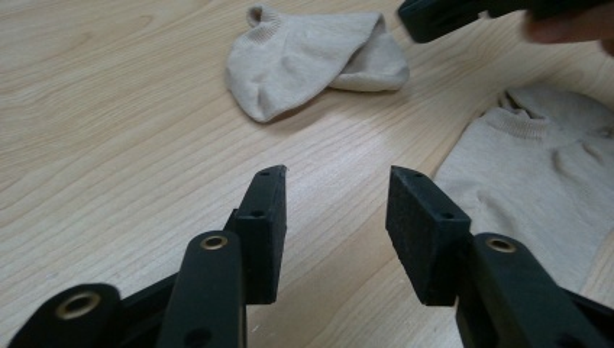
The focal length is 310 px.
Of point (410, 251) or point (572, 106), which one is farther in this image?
point (572, 106)

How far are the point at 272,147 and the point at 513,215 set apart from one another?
132 mm

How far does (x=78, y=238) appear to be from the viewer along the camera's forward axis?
0.137 m

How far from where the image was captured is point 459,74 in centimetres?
22.1

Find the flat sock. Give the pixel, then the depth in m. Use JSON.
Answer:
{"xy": [542, 173], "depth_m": 0.180}

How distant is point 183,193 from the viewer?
153mm

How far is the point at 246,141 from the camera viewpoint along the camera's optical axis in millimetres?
173

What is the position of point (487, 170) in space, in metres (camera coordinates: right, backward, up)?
(0.103, -0.177, 0.002)

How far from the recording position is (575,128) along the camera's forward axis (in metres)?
0.201

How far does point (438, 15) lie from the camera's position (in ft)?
0.557

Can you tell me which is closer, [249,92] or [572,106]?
[249,92]

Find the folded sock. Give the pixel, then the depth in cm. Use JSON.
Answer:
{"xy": [303, 61], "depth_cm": 18.7}

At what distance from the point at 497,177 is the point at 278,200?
0.146 m

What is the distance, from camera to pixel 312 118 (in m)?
0.187

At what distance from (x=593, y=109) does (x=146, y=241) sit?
280mm

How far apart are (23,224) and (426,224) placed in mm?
167

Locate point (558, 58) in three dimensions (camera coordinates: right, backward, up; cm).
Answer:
(19.7, -24.2, 8.9)

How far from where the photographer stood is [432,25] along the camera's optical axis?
174 millimetres

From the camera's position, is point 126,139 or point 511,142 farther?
point 511,142
